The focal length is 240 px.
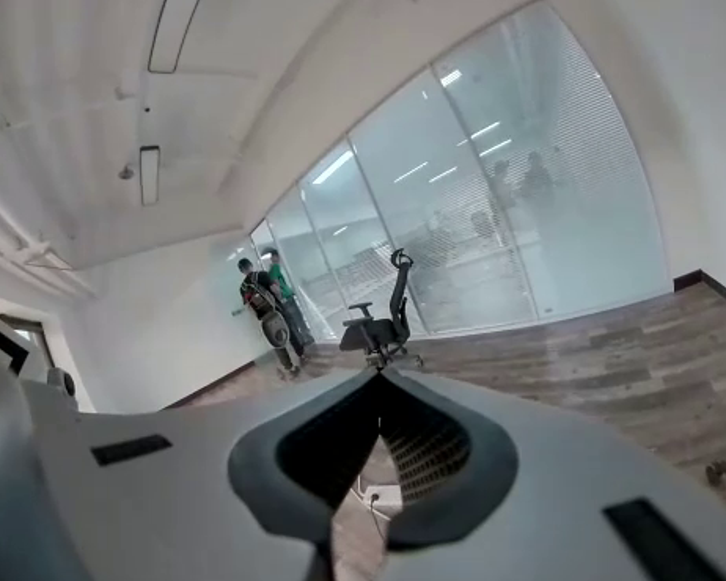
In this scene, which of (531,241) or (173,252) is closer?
(531,241)

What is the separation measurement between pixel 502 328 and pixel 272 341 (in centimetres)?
276.7

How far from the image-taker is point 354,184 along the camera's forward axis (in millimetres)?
2287

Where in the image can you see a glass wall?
[511,215]

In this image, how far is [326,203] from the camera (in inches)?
103.75

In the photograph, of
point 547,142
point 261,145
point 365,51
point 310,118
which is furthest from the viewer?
point 261,145

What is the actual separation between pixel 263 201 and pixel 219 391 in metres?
3.004

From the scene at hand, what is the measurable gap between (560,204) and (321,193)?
7.862 ft

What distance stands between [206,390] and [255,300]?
1849 millimetres

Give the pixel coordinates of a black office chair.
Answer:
(384,317)

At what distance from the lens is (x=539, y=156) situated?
1.193m

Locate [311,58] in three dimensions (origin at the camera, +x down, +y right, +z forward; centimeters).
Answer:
(-256.4, -64.8, 190.2)

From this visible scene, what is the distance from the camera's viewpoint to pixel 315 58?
188.1cm

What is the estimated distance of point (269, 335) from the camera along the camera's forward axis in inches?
125.53

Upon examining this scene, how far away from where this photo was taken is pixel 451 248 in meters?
1.909

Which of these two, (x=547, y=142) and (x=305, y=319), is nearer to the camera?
(x=547, y=142)

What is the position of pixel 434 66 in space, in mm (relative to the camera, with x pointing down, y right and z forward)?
(-1759, 545, 1322)

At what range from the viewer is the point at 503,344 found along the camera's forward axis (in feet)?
5.507

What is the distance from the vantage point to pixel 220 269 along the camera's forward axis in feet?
12.486
